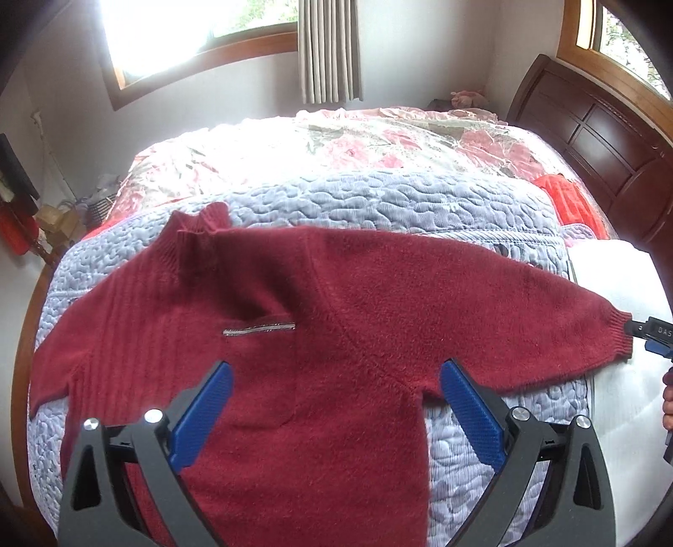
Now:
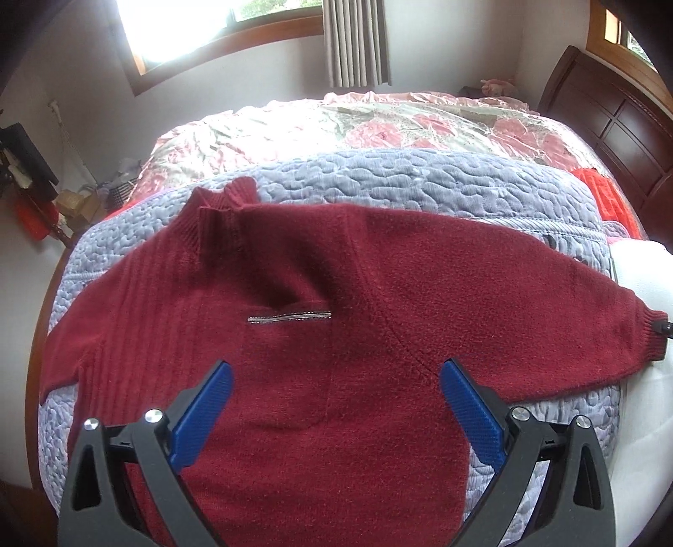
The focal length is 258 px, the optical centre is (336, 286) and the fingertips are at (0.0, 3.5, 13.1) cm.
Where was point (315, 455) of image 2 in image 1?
[287, 451]
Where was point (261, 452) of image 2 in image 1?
[239, 450]
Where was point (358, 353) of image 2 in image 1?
[319, 358]
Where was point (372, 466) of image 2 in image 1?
[338, 459]
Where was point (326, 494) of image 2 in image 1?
[299, 486]
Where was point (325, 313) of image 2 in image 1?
[290, 324]
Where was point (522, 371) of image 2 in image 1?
[474, 370]
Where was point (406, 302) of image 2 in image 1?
[360, 312]
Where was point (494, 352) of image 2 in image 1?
[444, 354]
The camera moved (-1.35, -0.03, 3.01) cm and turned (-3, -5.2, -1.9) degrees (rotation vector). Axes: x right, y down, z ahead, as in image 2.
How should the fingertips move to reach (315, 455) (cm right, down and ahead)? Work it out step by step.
Match in image 1: (287, 451)
Lens distortion: large, but it has little effect on this depth
With the camera's turn undone = (287, 451) rotated by (3, 5.2, 1.9) degrees = (307, 429)
Disparity in y = 429 - 455 = -26 px
Pixels from centre = 429 - 286 = 143 px
Depth = (focal length * move down - pixels from centre * move ahead) / disparity = (258 * (-0.03) - 143 * 3.01) / (-26) = (-7.74 - 430.43) / (-26) = -438.17 / (-26) = 16.9 cm
Right of the camera ~ -1.6 cm
Down from the camera ~ 13.1 cm
Offset = (right, down, depth) - fingertips = (-1.6, 13.1, 16.9) - (0.0, 3.5, 13.1) = (-1.6, 9.6, 3.8) cm
Would the fingertips close on that exact spot? no
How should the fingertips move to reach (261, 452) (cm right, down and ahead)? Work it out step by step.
Match in image 1: (239, 450)
Lens distortion: too large to triangulate
Depth by eye ~ 17.7 cm
Right of the camera ~ -6.3 cm
Down from the camera ~ 13.9 cm
Offset = (right, down, depth) - fingertips = (-6.3, 13.9, 17.7) - (0.0, 3.5, 13.1) = (-6.3, 10.4, 4.6) cm
Would the fingertips close on that exact spot? no
